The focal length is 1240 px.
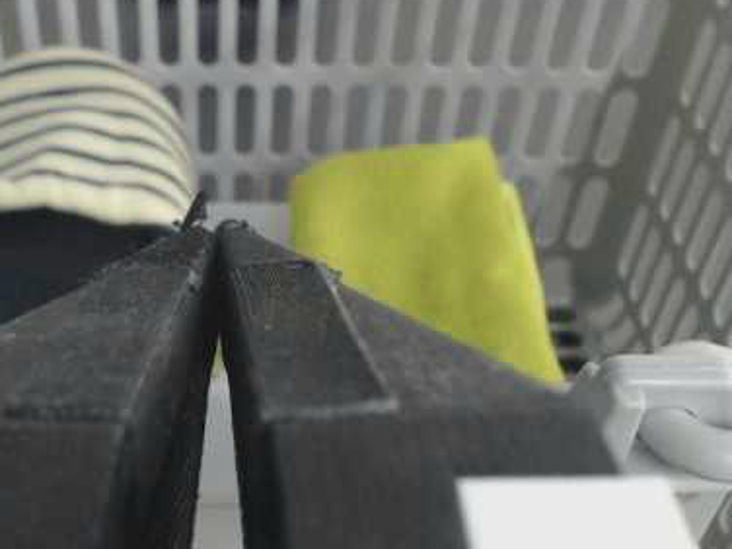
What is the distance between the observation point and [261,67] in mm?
502

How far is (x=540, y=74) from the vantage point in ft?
1.705

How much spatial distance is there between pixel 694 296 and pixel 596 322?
73 millimetres

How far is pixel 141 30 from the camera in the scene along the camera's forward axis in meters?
0.485

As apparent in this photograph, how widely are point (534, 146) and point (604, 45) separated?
0.057m

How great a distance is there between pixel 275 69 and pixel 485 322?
156 millimetres

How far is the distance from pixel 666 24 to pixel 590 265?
123 millimetres

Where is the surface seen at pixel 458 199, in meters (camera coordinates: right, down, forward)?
(0.034, -0.027, 0.456)

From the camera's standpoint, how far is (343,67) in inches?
19.93

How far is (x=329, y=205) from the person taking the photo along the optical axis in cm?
45.7

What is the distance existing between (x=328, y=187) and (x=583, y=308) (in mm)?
154

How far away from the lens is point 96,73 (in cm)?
45.4

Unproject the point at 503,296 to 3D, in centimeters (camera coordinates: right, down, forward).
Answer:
(4.5, 0.7, 41.6)

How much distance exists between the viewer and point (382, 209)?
17.92 inches

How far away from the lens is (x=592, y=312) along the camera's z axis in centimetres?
56.4

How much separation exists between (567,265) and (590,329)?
0.047 meters

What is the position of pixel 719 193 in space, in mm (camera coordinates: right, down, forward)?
(126, -29, 458)

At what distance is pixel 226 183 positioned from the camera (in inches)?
21.32
